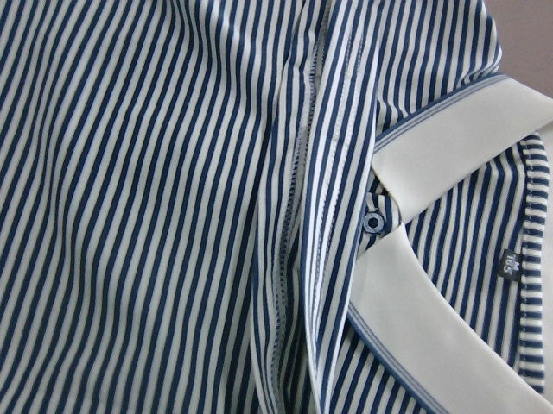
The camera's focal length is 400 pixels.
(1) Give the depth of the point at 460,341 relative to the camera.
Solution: 7.2 inches.
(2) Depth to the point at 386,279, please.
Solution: 7.4 inches.
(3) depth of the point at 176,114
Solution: 7.5 inches.
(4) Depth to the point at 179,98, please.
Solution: 7.6 inches.
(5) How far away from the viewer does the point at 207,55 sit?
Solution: 7.8 inches.
